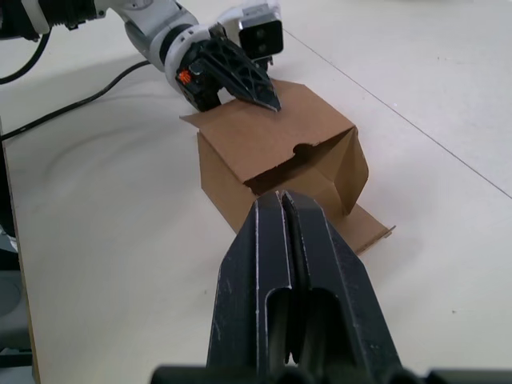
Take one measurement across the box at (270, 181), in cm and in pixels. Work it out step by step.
Actual size ≈ 12.9 cm
Opposite edges: (211, 200), (362, 152)
Size in pixels = √((362 - 211)² + (200 - 152)²) = 158 px
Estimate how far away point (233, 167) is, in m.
0.212
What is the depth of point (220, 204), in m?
0.264
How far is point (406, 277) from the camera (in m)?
0.230
